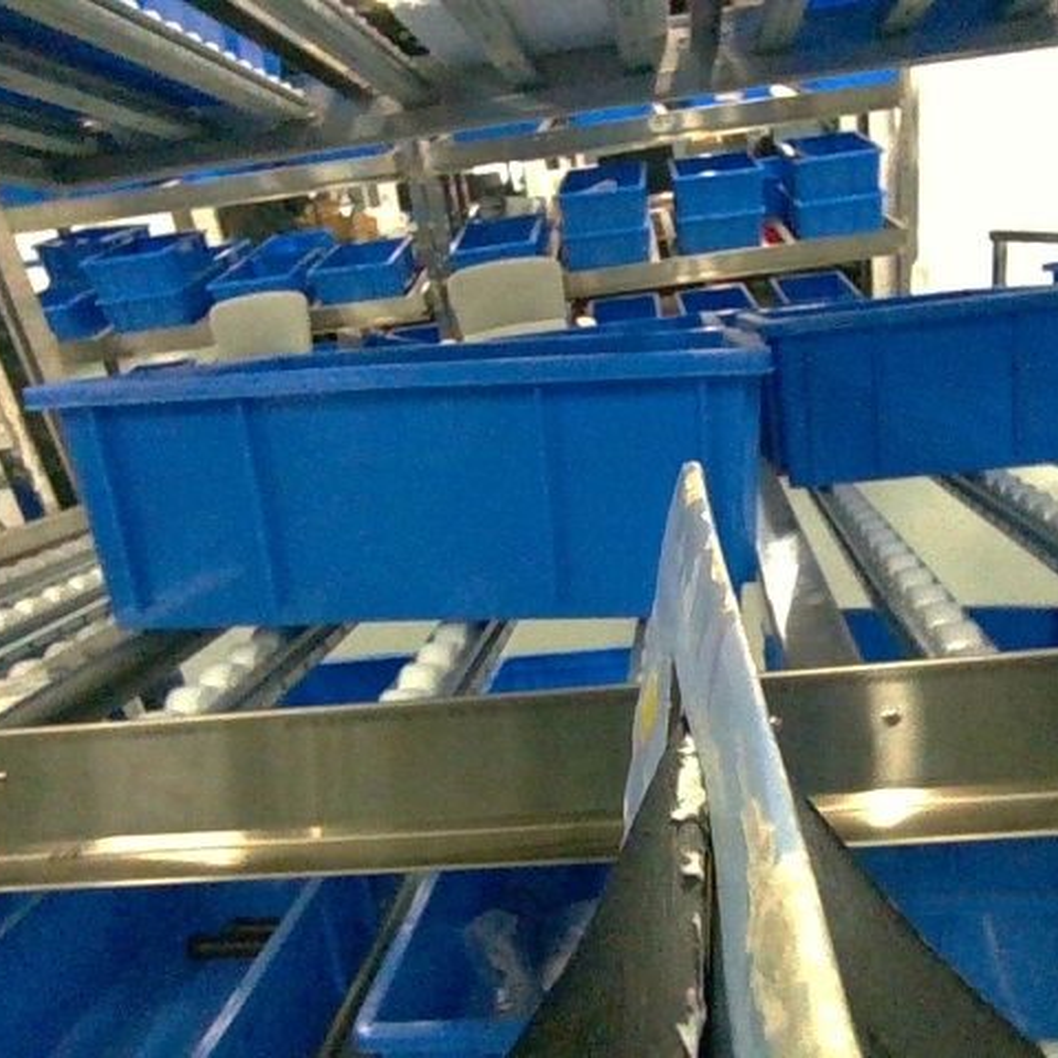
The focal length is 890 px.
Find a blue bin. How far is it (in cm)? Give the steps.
Position in the image: (256, 497)
Edge pixels: (82, 486), (756, 469)
Size in the image = √((756 − 82)² + (486 − 469)²) = 674 px
Physical size ≈ 45.0 cm
Distance = focal length × physical size / size in the image = 890 × 45.0 / 674 = 59.4 cm
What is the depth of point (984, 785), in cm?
45.4
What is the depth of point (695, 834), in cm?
7.7
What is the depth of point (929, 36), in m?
1.10
